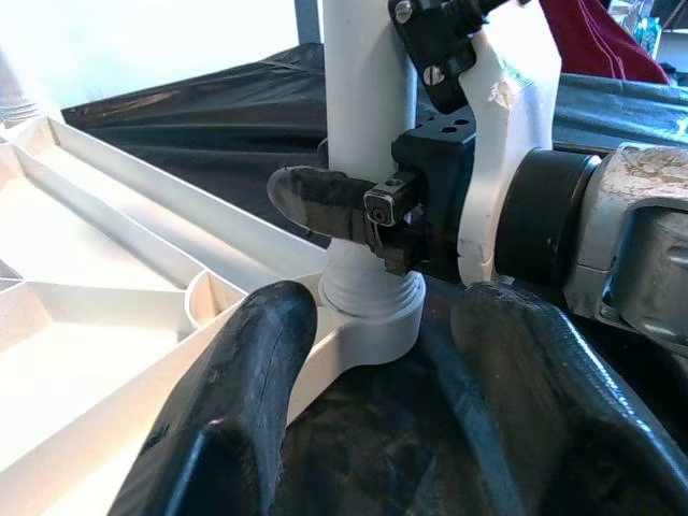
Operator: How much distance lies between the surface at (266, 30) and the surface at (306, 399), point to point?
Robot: In the real scene, the surface at (266, 30) and the surface at (306, 399) are separated by 75.5 centimeters, point to point.
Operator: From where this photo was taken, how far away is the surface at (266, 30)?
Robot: In camera coordinates, the surface at (266, 30) has a depth of 77.6 centimeters.
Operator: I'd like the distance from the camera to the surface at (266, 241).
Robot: From the viewpoint of this photo, the surface at (266, 241) is 25.4 centimeters away.
